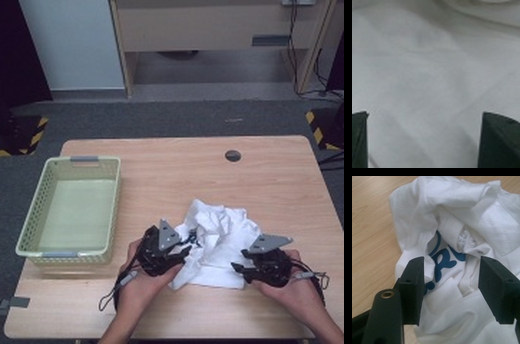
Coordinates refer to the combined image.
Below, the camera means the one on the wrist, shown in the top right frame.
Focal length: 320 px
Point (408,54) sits 133 mm from the camera.
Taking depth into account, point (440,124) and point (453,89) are 17 mm apart.
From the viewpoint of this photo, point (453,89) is 121 mm away.
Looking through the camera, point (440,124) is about 110 mm away.
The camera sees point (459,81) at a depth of 124 mm.
